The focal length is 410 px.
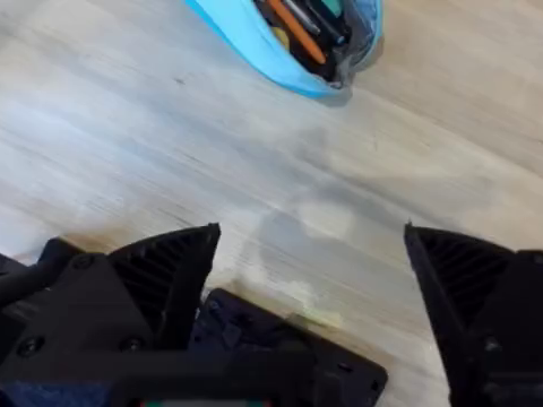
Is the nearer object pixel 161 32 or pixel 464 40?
pixel 464 40

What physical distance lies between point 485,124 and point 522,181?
0.067 meters

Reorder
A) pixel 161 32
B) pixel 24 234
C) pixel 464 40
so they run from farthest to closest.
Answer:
pixel 24 234 > pixel 161 32 > pixel 464 40

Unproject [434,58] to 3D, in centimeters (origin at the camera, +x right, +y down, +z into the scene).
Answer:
(15.8, -14.1, 38.7)

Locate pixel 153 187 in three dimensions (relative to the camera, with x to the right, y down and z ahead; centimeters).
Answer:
(-11.8, -1.7, 42.8)

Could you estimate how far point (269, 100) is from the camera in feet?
1.337

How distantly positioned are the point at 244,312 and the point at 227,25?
0.891 ft

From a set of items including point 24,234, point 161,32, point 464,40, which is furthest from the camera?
point 24,234

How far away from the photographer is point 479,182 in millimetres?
394

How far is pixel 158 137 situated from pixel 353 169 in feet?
0.643

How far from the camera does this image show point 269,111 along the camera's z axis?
1.340ft

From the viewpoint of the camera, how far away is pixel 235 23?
34.8 centimetres

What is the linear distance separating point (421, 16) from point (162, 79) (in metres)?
0.259

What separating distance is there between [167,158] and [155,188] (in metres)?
0.032

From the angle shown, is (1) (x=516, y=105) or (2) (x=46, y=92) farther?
(2) (x=46, y=92)

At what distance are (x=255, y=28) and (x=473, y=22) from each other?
0.215m

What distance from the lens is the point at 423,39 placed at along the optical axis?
1.268 ft

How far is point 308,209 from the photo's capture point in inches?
16.30

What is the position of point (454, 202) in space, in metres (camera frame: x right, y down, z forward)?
(0.182, -0.001, 0.398)

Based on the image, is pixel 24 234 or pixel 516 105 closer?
pixel 516 105

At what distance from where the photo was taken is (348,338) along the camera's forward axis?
0.422 meters

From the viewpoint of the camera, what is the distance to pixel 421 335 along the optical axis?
41.4 cm

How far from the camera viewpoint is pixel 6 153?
0.440 m
